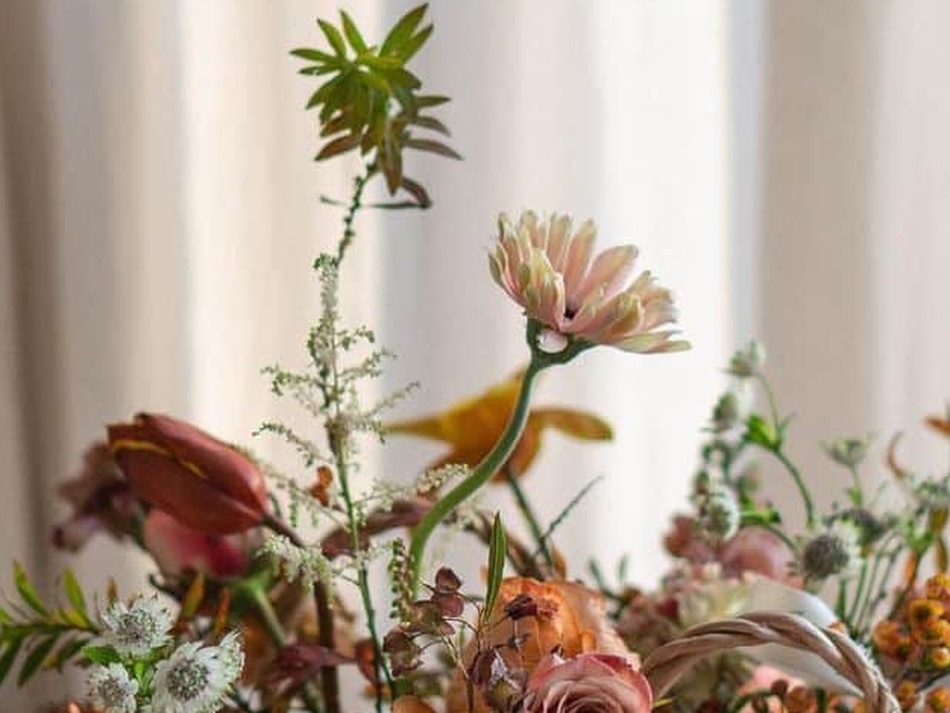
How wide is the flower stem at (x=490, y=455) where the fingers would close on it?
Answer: 0.8 cm.
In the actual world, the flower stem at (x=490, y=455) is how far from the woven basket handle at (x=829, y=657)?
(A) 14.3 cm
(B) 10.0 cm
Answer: A
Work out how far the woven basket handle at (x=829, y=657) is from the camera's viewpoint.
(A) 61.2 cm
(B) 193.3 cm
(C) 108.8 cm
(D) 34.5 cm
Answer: C
